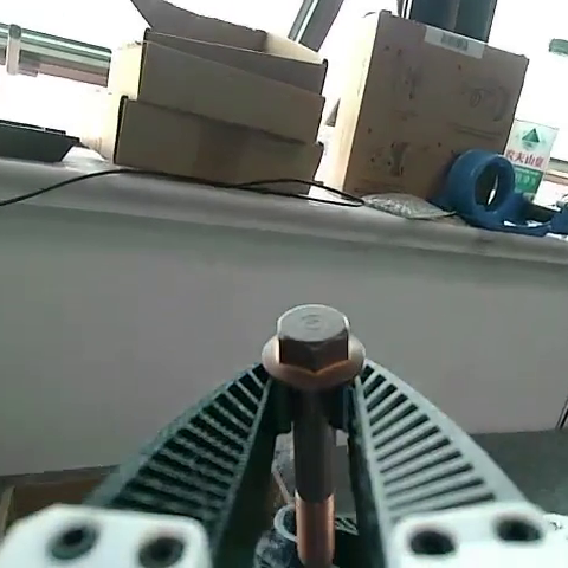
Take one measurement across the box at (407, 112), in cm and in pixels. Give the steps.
Actual span ≈ 18.8 cm
Opposite edges: (343, 95), (506, 140)
Apparent span = √((506 − 343)² + (140 − 95)²) = 169 px
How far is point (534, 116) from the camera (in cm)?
62.7
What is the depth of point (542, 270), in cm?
61.7
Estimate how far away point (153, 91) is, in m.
0.38
